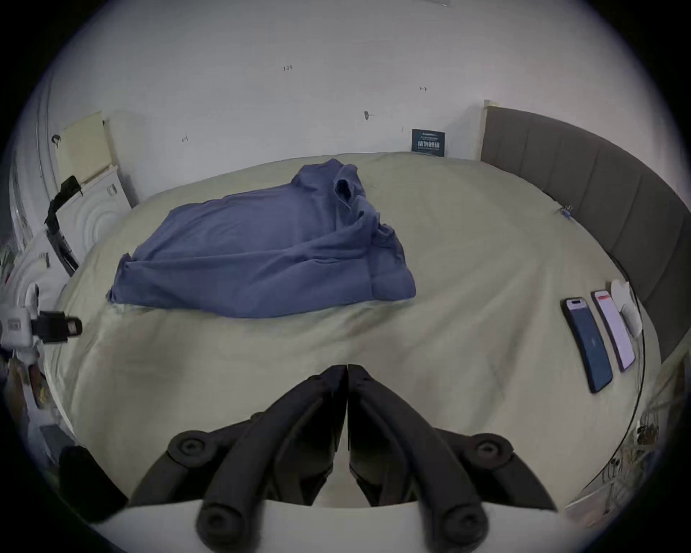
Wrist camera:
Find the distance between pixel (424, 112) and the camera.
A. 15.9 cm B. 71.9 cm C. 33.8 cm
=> B.
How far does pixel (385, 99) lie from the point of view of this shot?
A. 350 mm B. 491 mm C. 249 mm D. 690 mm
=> D.
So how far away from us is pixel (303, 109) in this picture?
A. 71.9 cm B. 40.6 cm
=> A.
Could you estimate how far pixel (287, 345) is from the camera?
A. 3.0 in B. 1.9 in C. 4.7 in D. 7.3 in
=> D.
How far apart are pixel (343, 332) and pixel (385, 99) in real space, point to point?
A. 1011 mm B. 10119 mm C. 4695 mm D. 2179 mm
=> A.
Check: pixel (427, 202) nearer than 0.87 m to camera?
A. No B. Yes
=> B.
